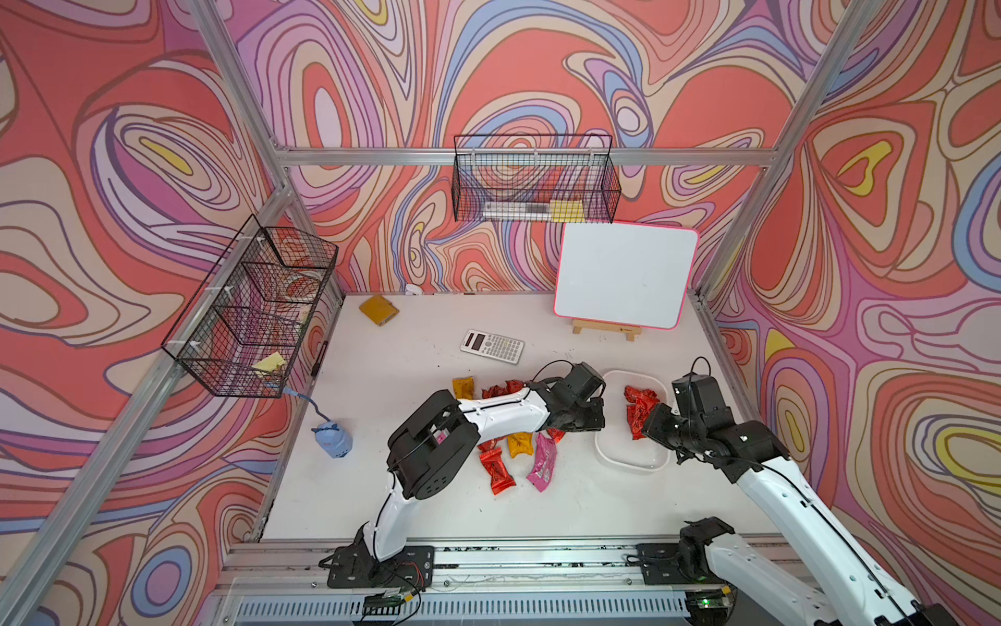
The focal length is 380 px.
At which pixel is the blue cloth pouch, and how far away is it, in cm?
(337, 443), 85.7 cm
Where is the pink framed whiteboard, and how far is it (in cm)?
(630, 274), 104.2 cm
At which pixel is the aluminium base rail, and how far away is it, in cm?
(559, 582), 74.1 cm
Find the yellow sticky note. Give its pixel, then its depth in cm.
(275, 361), 72.9 cm
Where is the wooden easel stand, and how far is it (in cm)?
(631, 333), 106.8 cm
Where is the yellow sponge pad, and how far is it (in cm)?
(377, 308), 118.1 cm
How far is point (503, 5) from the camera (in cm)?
72.6
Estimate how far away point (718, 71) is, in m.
0.80
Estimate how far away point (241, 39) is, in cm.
74.4
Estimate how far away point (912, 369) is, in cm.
61.2
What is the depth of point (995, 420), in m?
0.52
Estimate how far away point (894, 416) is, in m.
0.65
